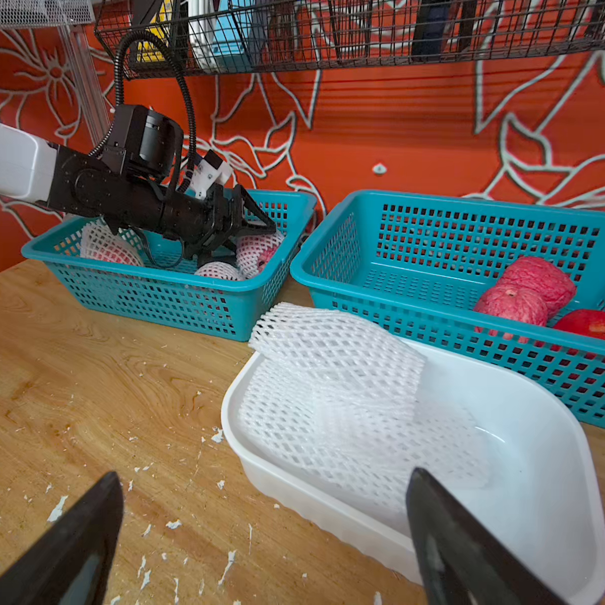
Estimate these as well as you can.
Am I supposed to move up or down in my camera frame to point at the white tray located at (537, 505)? Direction: down.
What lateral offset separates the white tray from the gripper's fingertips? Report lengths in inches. From here, 7.7 in to the right.
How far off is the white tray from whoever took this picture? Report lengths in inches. Maybe 9.7 in.
